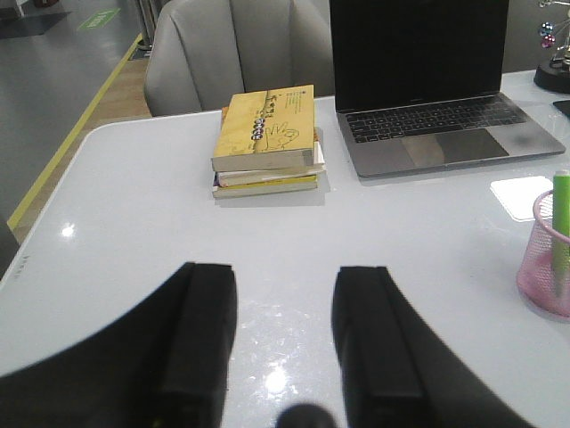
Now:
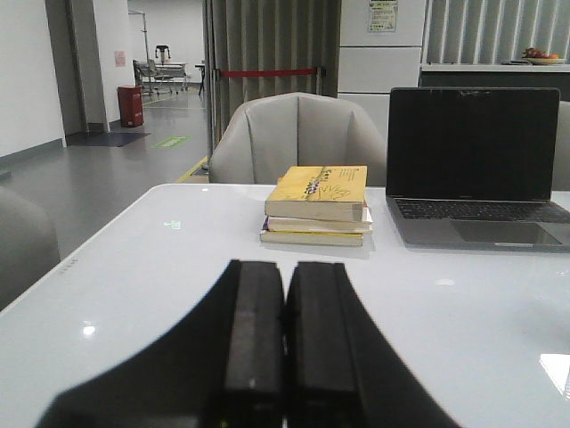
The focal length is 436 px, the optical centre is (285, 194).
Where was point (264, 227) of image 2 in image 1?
[216, 183]
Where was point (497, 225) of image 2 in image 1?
[447, 137]
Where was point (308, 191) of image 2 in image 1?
[255, 135]
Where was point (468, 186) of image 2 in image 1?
[419, 89]
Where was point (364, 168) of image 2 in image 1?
[311, 88]
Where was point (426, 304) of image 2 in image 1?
[381, 255]
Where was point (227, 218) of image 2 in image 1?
[176, 169]
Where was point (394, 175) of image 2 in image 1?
[342, 88]
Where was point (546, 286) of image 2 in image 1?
[492, 212]
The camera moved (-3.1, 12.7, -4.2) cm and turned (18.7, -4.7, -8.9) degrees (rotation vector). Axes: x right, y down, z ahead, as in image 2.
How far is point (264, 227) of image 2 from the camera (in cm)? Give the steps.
Match in image 1: (216, 183)
Lens distortion: small
Without the rotation = (216, 183) rotated by (-18.7, 4.7, 8.9) degrees = (242, 320)
Disparity in y = 320 - 227 = 93 px
Pixels from centre = 320 - 194 = 126 px
Depth = (focal length * move down - pixels from centre * move ahead) / disparity = (436 * 12.7 - 126 * (-4.2)) / 93 = (5537.2 - (-529.2)) / 93 = 6066.4 / 93 = 65.2 cm
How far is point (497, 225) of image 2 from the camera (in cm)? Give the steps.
Match in image 1: (447, 137)
Lens distortion: small
Without the rotation = (447, 137) rotated by (-18.7, 4.7, 8.9) degrees = (489, 311)
Disparity in y = 311 - 225 = 86 px
Pixels from centre = 311 - 194 = 117 px
Depth = (focal length * move down - pixels from centre * move ahead) / disparity = (436 * 12.7 - 117 * (-4.2)) / 86 = (5537.2 - (-491.4)) / 86 = 6028.6 / 86 = 70.1 cm
